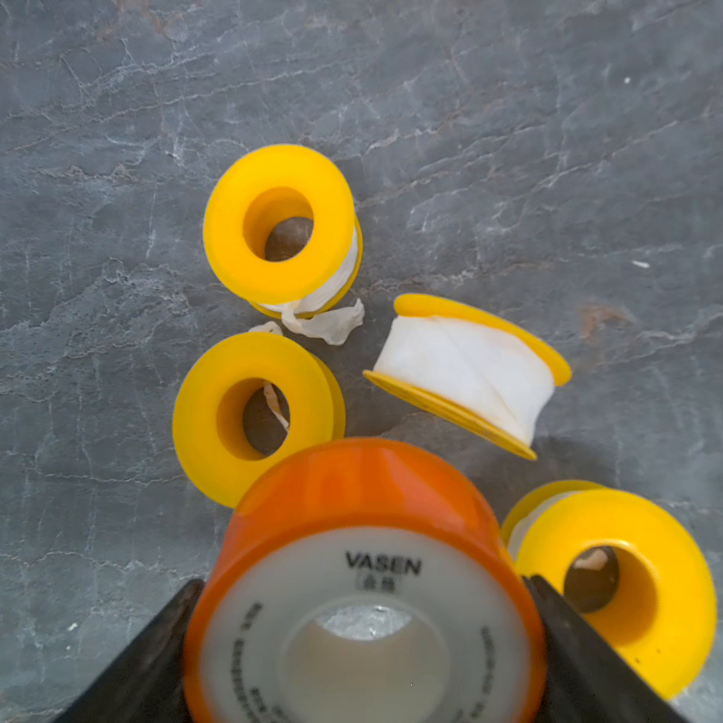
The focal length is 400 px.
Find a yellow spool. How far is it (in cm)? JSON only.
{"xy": [223, 465], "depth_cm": 14.1}
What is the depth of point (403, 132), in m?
0.172
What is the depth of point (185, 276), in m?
0.178
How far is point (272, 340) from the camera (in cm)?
14.4
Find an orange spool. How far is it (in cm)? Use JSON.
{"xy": [364, 528], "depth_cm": 7.1}
